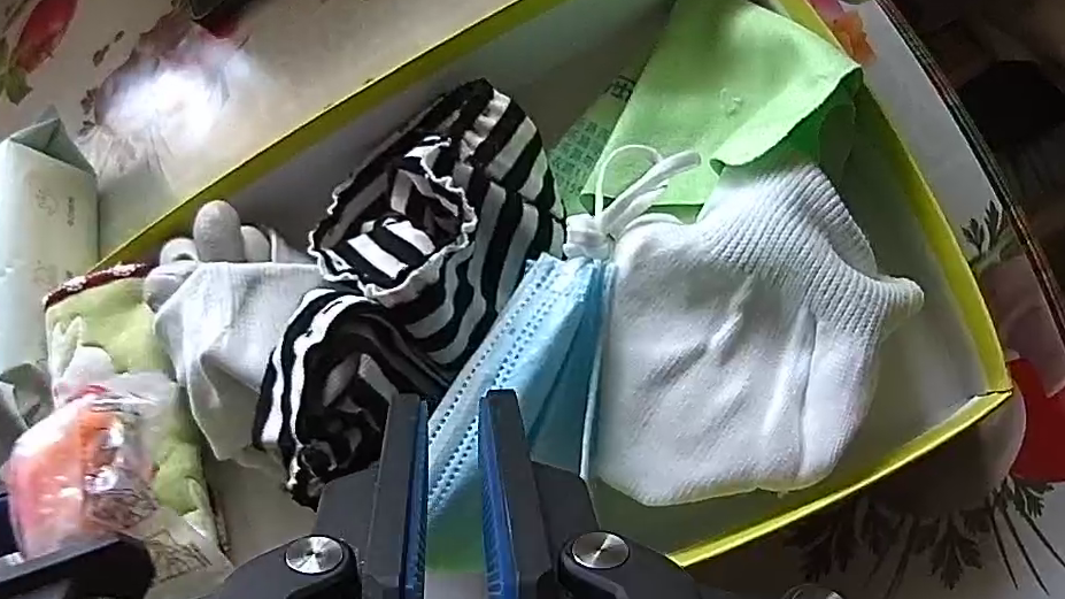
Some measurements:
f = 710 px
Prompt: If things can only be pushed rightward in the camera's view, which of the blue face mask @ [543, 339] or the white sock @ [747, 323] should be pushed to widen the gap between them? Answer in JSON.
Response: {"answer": "the white sock"}

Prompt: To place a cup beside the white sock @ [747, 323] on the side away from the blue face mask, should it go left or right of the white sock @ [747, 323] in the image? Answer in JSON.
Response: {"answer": "right"}

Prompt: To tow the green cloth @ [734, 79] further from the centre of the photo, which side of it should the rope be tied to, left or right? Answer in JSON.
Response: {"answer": "right"}

